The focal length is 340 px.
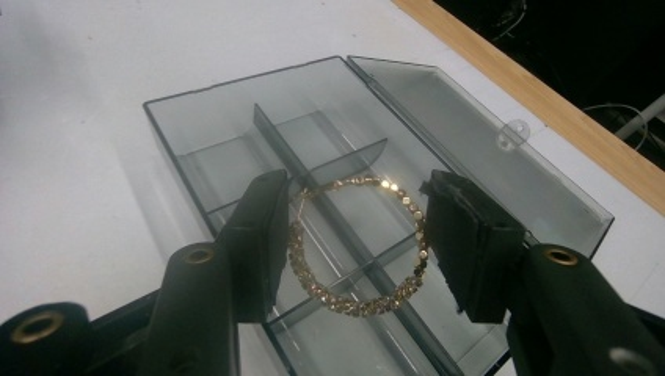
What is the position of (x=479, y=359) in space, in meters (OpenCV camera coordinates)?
(0.072, 0.085, 0.167)

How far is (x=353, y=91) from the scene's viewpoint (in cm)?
22.6

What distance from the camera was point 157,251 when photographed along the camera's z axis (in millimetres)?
170

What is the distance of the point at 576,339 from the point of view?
50mm

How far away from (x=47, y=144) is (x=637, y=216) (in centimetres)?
39.5

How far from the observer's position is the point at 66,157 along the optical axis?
0.191m

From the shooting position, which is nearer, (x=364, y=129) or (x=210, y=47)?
(x=364, y=129)

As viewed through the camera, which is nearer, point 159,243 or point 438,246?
point 438,246

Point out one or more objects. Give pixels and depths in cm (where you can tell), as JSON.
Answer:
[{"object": "gold beaded bracelet", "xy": [356, 306]}, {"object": "box", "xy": [236, 83], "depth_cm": 18.9}]

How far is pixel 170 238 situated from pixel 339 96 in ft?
0.477

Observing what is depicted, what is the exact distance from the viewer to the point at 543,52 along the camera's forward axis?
1564 millimetres

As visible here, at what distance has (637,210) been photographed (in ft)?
0.830

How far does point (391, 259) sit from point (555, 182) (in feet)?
0.533

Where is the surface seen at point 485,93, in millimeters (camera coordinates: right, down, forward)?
(139, -86, 307)

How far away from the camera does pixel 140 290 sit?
0.519ft

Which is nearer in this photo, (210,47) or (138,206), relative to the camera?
(138,206)

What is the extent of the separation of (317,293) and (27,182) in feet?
0.594

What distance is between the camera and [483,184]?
24.0 cm
